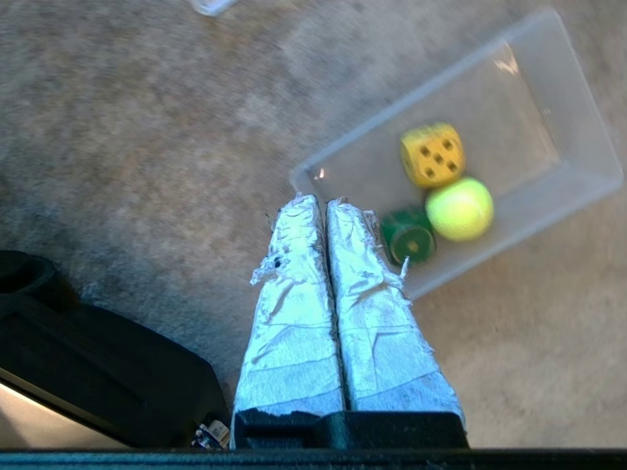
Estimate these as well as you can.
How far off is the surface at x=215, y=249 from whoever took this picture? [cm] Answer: 49.1 cm.
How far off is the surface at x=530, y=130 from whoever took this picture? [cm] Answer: 46.6 cm.
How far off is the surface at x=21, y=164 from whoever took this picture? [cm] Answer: 44.8 cm.
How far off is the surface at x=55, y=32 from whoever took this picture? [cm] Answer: 40.9 cm.
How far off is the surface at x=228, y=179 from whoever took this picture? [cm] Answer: 46.5 cm.
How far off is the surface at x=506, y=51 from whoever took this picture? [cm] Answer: 43.5 cm.
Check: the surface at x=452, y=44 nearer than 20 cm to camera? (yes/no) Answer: No.
